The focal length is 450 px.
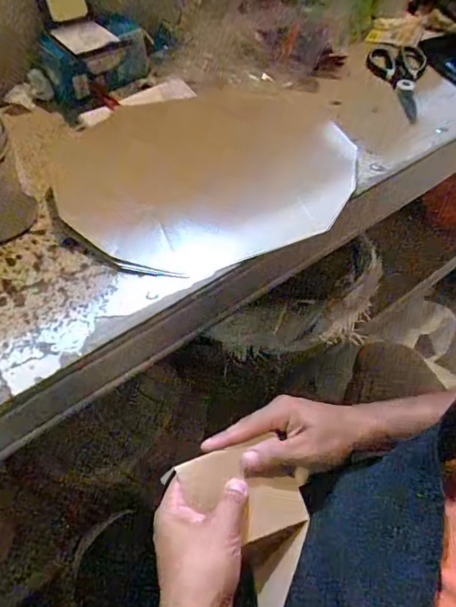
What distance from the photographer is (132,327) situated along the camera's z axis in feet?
1.40

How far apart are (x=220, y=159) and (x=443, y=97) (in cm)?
33.1

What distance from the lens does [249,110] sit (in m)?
0.66

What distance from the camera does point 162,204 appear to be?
0.76 m

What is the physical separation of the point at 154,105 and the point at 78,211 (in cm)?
21.3

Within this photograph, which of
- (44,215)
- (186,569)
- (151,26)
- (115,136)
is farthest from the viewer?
(151,26)

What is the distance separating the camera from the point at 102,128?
61.2 cm

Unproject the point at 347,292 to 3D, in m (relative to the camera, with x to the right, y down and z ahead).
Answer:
(0.205, -0.018, 0.771)

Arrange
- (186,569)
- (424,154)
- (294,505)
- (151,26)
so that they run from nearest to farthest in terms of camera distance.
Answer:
(186,569) → (294,505) → (424,154) → (151,26)

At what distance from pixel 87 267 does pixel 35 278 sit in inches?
2.08

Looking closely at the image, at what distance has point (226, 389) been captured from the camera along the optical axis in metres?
0.77

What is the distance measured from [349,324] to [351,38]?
442 millimetres

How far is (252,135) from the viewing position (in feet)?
2.27

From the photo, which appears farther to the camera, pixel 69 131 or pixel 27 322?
pixel 69 131

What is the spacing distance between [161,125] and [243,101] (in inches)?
4.86

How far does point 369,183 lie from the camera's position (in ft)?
1.76

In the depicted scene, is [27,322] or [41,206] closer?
[27,322]

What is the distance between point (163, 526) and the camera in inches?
14.14

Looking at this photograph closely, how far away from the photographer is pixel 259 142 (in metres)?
0.70

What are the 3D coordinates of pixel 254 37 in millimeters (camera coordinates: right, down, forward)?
(40, -405, 685)

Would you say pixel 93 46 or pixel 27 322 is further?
pixel 93 46

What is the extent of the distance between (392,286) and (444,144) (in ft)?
1.23

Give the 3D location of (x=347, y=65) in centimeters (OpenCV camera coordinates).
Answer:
(17.9, -35.8, 67.7)
